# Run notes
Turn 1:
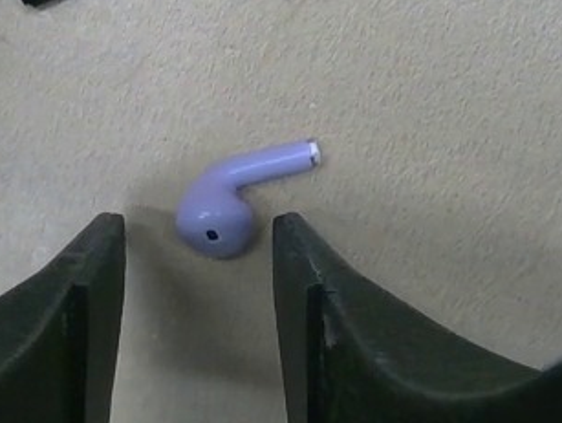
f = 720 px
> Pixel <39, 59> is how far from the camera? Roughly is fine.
146 mm
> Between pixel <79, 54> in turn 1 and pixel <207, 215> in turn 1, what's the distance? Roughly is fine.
43 mm
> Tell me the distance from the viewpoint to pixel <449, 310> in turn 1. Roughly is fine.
159 mm
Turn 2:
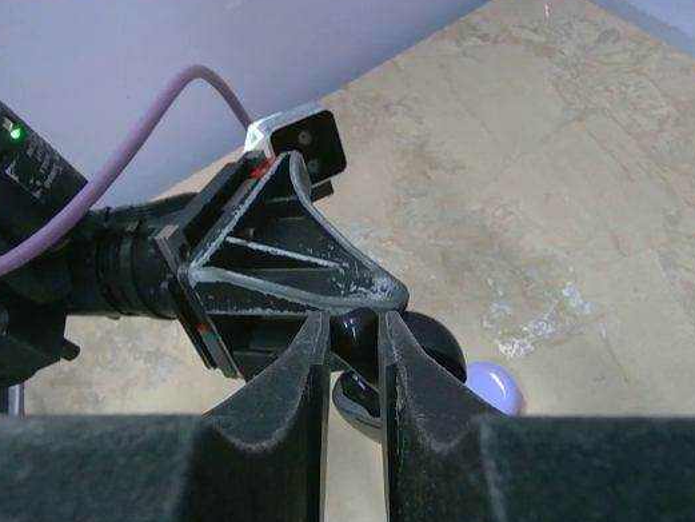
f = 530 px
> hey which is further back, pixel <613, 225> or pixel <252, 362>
Pixel <613, 225>
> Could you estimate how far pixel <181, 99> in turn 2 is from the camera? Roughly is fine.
591 mm
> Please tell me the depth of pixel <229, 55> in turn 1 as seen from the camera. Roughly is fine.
145 mm
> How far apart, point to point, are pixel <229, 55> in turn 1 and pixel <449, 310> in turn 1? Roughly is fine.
71 mm
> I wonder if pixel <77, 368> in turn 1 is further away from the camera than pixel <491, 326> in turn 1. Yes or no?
No
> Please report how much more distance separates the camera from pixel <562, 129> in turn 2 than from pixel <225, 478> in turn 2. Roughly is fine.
423 mm
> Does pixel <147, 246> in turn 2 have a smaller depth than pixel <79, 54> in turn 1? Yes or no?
No
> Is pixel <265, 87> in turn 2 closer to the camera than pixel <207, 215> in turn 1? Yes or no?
No
